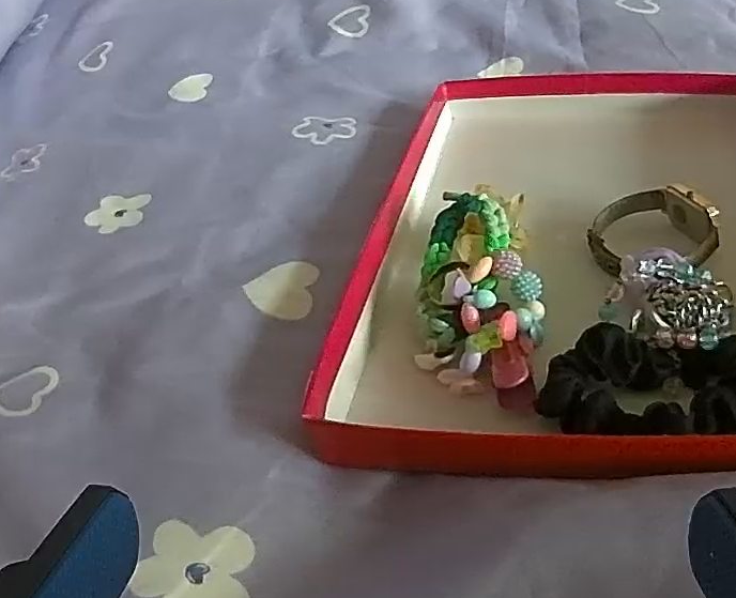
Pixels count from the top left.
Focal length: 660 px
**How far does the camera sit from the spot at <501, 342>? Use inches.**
10.0

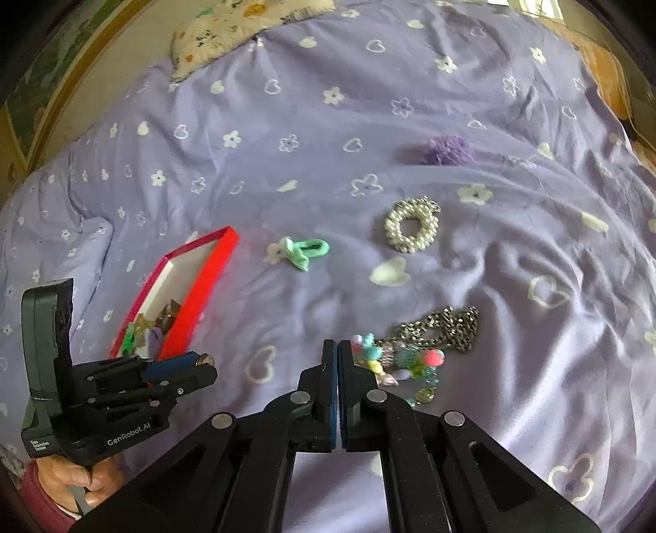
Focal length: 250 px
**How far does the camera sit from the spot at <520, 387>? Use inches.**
4.2

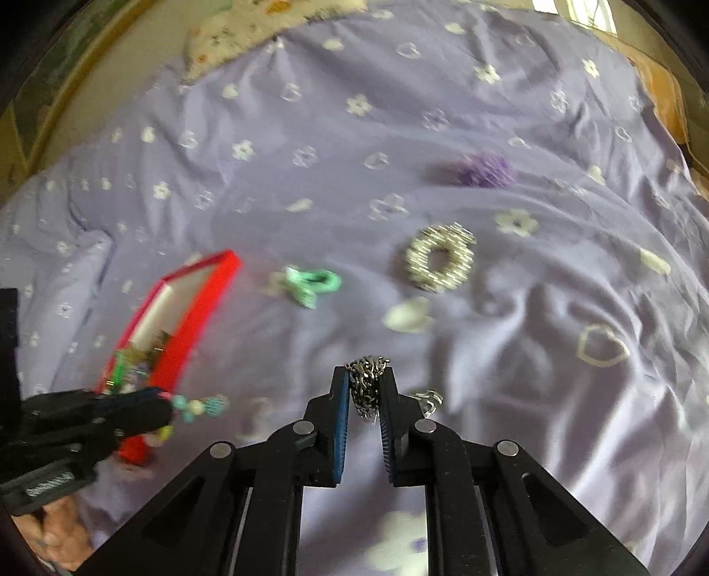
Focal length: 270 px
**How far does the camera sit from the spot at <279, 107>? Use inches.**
16.7

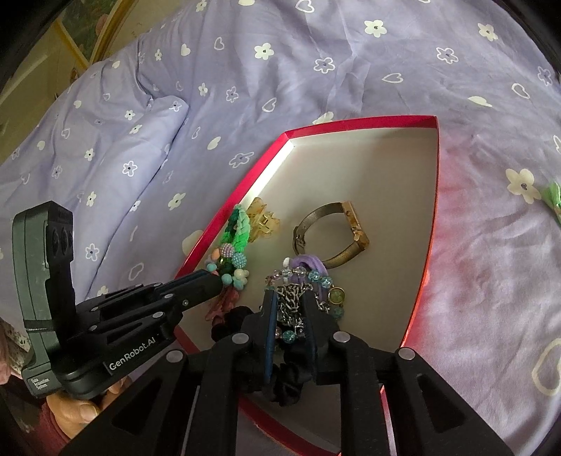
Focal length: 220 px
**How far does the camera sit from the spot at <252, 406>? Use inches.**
4.1

